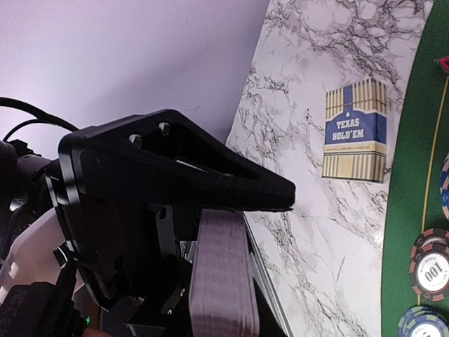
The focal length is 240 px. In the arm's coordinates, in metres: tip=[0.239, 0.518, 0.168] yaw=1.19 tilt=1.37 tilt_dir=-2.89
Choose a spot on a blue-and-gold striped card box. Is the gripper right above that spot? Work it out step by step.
Blue-and-gold striped card box: pixel (356, 107)
Where the gripper would land: (404, 260)
Gap right in the picture ≈ 0.003 m
Gap up in the picture ≈ 0.136 m
Picture right, in the arm's axes = (cos(yaw), sin(yaw)) = (cos(1.19), sin(1.19)) = (0.372, 0.928)
Picture up, in the arm's axes = (-sin(yaw), cos(yaw)) = (-0.928, 0.372)
Move = gap right × picture right + gap up × picture up = 0.003 × (0.372, 0.928) + 0.136 × (-0.928, 0.372) = (-0.125, 0.053) m
Goal = tip + move = (0.239, 0.518) + (-0.125, 0.053) = (0.114, 0.571) m
Length of the move = √((-0.125)² + 0.053²) = 0.136 m
Lined up (within 0.02 m)? 0.136 ≥ 0.02, so no
